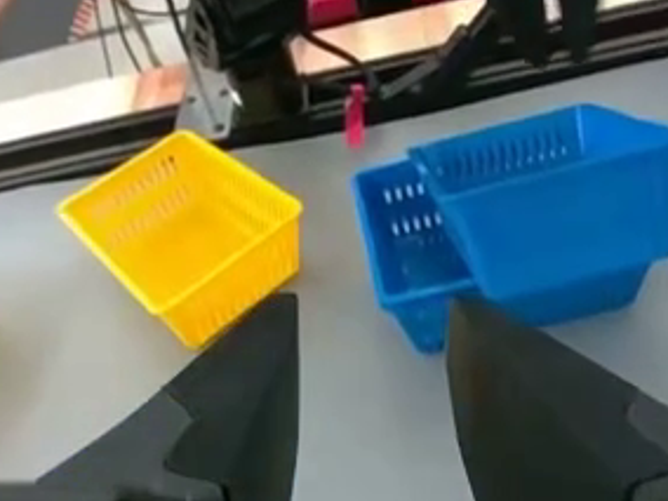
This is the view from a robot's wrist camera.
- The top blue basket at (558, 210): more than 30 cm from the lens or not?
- Yes
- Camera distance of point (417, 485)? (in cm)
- Approximately 38.6 cm
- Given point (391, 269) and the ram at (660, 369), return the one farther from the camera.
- Not visible
